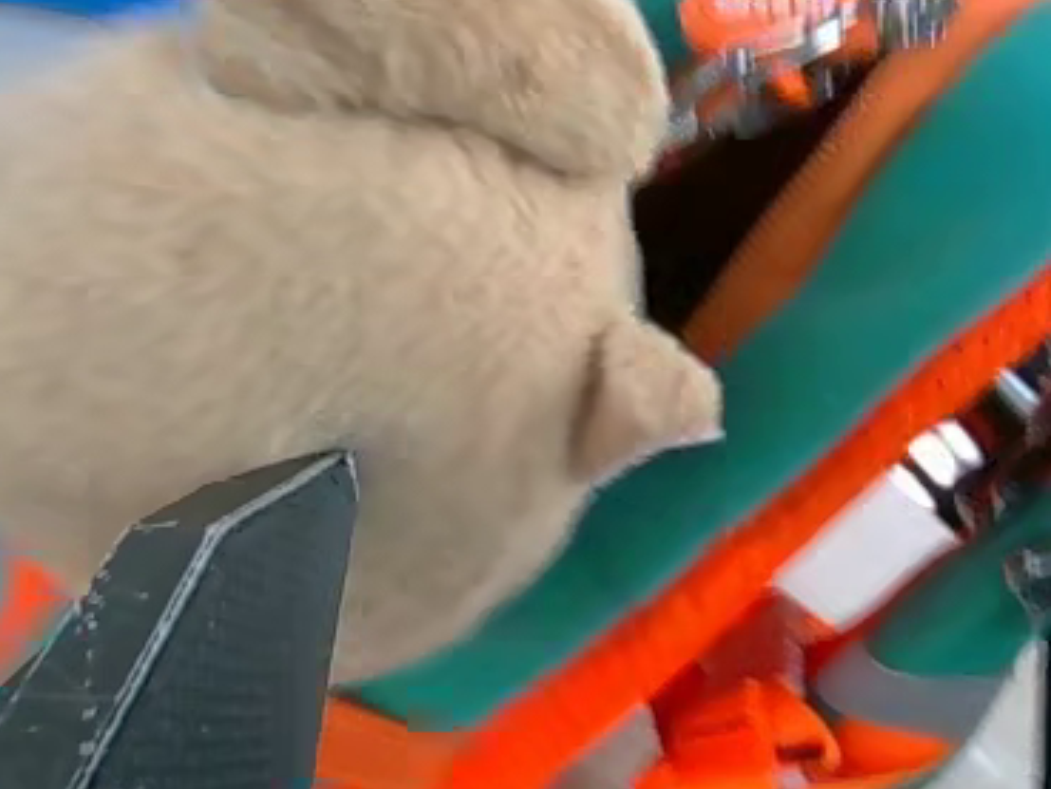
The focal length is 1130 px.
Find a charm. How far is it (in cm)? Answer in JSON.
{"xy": [266, 272], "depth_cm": 10.5}
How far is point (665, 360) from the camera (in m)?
0.118
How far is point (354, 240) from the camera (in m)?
0.106
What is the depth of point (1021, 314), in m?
0.155
